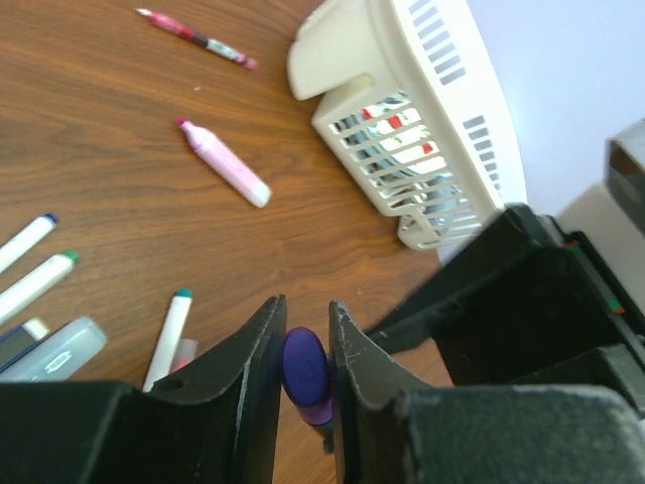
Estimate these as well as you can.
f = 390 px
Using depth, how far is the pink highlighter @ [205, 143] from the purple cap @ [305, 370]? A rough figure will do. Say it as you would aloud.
twenty-five centimetres
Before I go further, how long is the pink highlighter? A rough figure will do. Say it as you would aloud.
ten centimetres
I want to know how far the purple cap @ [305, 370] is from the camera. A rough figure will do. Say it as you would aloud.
thirteen centimetres
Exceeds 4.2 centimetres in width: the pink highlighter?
nope
